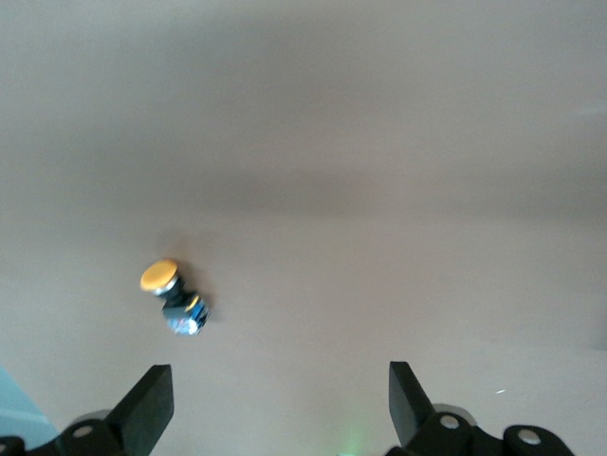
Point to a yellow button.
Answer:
(171, 294)

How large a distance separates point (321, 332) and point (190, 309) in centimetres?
14.6

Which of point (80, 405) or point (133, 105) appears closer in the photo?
point (133, 105)

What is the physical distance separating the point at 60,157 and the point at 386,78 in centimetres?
30.4

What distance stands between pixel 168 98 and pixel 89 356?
43.7 cm

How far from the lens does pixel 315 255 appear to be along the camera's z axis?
347 mm

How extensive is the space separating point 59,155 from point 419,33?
328 millimetres

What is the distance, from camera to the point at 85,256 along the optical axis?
0.416m

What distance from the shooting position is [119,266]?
0.414 meters

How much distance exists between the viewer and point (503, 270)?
1.033ft

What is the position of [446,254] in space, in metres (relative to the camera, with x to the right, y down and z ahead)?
(0.121, 0.019, 0.317)

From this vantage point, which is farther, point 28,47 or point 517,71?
point 28,47

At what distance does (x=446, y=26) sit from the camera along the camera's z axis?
0.741ft

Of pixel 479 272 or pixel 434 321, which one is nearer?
pixel 479 272

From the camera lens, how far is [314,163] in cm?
29.6

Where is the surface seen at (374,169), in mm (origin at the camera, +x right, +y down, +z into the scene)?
(53, -49, 288)

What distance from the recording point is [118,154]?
32.9 cm

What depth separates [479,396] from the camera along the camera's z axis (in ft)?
1.354
